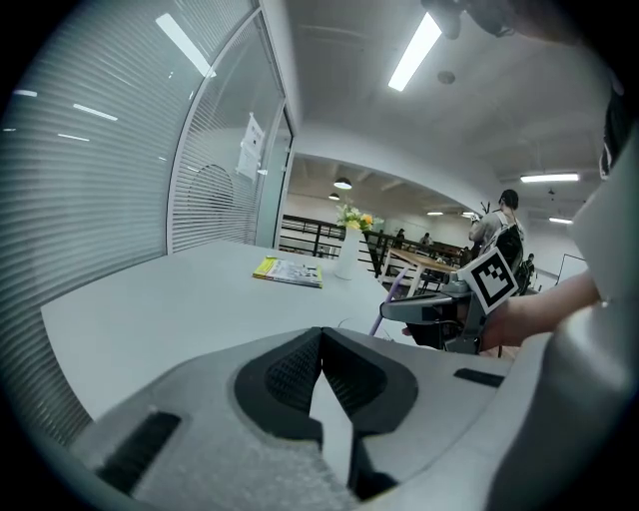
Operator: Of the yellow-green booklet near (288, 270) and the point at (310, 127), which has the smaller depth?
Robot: The yellow-green booklet near (288, 270) is closest.
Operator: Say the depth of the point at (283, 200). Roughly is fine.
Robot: About 2.5 metres.
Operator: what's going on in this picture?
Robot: a gripper with black jaws is held over a white table with a magazine and a vase of flowers on it, in an open office-like space with people in the background.
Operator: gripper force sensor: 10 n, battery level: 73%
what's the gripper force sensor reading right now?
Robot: 10 n
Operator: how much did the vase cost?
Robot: i can't tell its price from a photo.
